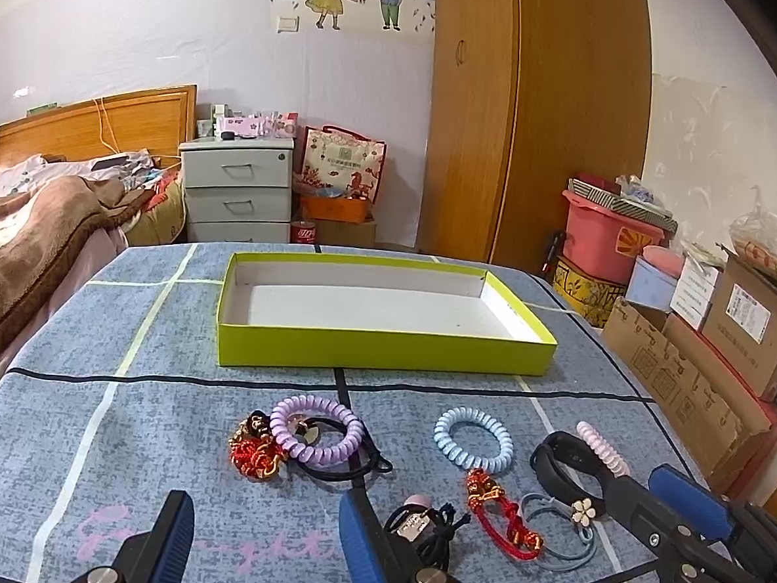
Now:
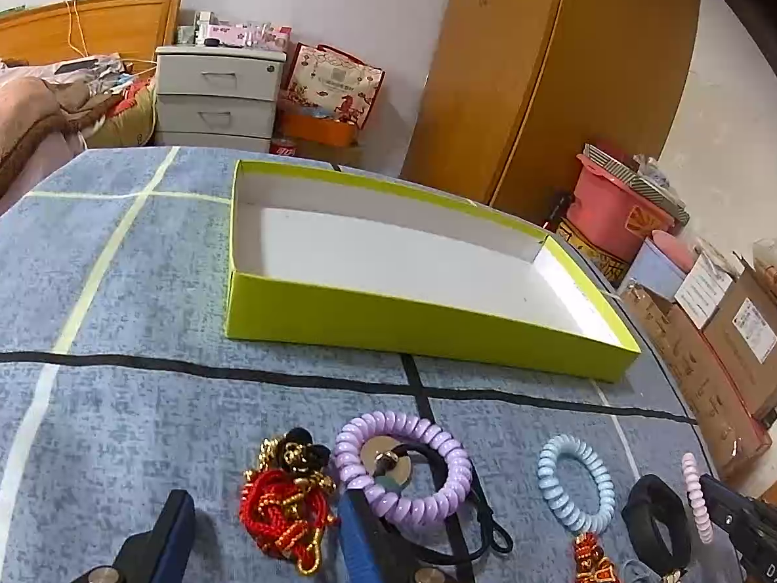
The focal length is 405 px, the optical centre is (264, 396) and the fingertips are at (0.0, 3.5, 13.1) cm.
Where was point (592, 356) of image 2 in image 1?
[511, 355]
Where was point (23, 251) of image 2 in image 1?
[91, 321]
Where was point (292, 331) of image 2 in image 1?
[260, 359]
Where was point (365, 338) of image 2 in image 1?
[311, 359]
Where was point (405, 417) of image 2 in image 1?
[321, 399]
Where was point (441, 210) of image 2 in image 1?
[400, 269]
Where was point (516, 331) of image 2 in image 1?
[436, 343]
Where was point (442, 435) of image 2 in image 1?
[346, 407]
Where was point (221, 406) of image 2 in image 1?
[211, 399]
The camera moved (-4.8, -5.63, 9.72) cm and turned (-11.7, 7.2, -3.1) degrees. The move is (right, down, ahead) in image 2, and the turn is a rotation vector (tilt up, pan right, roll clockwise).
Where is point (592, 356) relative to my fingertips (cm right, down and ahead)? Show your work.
In image 1: (511, 355)
Lens distortion: too large to triangulate
Depth ~ 18.4 cm
Right of the camera ~ 19.9 cm
Down from the camera ~ -2.4 cm
Offset = (right, down, depth) - fingertips = (19.9, -2.4, 18.4) - (0.0, 3.5, 13.1) = (19.9, -5.9, 5.3) cm
Between the fingers? no
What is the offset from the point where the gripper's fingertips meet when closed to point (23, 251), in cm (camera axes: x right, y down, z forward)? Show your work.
In image 1: (91, 321)
Lens distortion: too large to triangulate
Depth ~ 19.8 cm
Right of the camera ~ -14.2 cm
Down from the camera ~ -8.6 cm
Offset = (right, down, depth) - fingertips = (-14.2, -8.6, 19.8) - (0.0, 3.5, 13.1) = (-14.2, -12.1, 6.7) cm
Between the fingers? no
